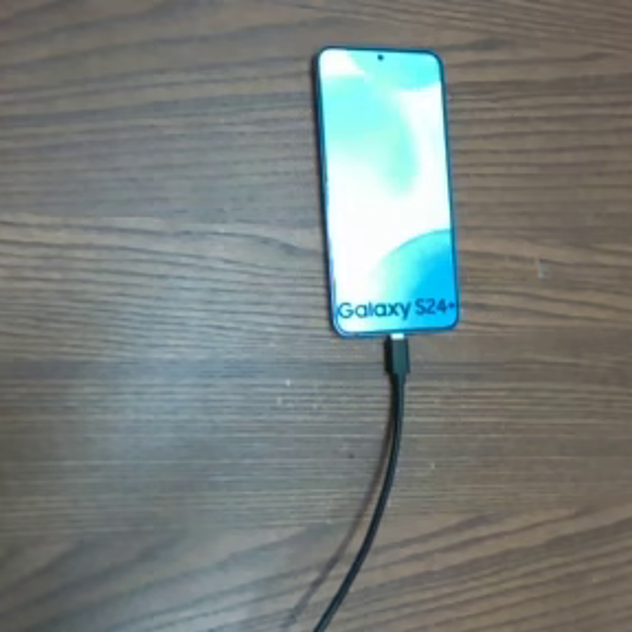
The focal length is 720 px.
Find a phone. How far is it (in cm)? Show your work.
Pixel: (385, 139)
Opposite edges: (377, 50), (397, 332)
Span in the image = √((397 - 377)² + (332 - 50)²) = 283 px
Real span ≈ 15.6 cm
Distance = focal length · real span / span in the image = 720 · 15.6 / 283 = 39.7 cm
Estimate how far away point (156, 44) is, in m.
0.37
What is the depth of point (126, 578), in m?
0.37
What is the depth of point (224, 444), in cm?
38.1
